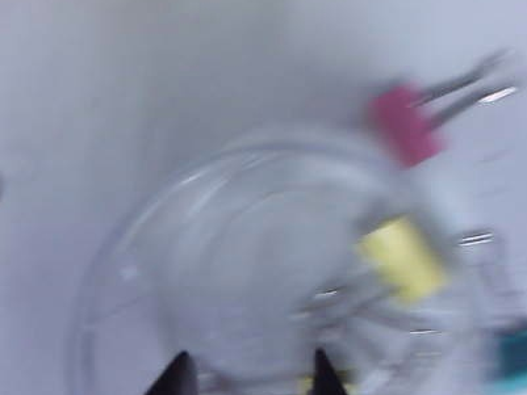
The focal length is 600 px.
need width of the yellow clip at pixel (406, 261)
20mm.
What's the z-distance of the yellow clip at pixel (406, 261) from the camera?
193mm.
